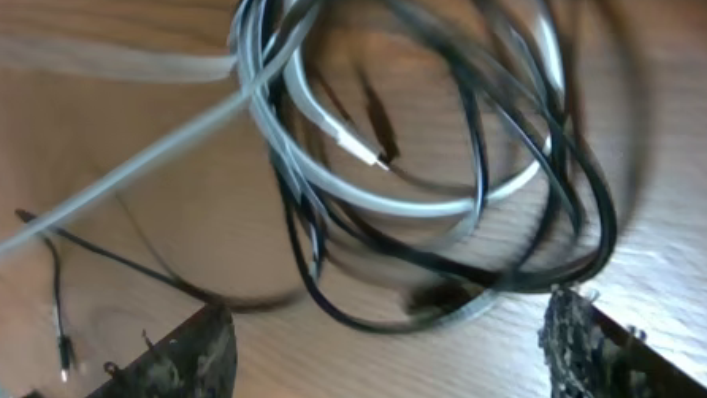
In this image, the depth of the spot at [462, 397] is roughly 22 centimetres.
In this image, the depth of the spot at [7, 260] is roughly 58 centimetres.
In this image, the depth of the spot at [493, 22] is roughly 16 centimetres.
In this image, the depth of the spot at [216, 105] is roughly 27 centimetres.
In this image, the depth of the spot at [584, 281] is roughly 17 centimetres.
